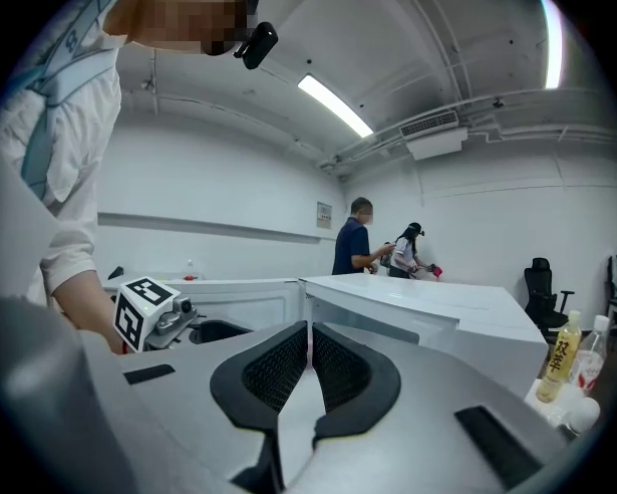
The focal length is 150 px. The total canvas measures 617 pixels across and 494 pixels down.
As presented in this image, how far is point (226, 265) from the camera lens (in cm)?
205.6

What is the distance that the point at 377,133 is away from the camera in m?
1.792

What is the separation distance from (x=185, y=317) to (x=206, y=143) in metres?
2.591

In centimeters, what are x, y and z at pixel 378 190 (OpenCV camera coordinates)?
(144.7, -117.1, 285.4)

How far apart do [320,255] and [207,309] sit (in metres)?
2.912

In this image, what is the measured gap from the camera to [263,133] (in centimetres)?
212.6

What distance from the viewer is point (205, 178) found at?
5.796 feet

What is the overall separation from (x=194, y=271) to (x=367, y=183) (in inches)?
140.32

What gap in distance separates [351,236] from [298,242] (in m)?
1.780

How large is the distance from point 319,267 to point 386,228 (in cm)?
156.5

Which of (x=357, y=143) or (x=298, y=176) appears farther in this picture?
(x=298, y=176)

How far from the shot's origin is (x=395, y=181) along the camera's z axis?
2572 mm

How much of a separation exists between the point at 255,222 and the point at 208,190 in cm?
82.8

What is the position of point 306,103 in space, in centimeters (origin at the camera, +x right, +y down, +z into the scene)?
(-3.6, -209.7, 173.1)

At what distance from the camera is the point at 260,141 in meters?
2.220

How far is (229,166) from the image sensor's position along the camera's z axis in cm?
195.8

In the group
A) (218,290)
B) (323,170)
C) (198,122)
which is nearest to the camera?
(218,290)

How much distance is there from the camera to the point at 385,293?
25.0cm

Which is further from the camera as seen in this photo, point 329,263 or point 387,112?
point 329,263

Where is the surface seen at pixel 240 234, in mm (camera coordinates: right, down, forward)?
(-1030, -188, 2176)

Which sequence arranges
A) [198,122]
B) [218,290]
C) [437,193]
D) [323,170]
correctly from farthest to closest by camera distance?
[323,170]
[437,193]
[198,122]
[218,290]

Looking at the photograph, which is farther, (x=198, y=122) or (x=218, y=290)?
(x=198, y=122)

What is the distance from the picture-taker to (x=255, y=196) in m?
2.239
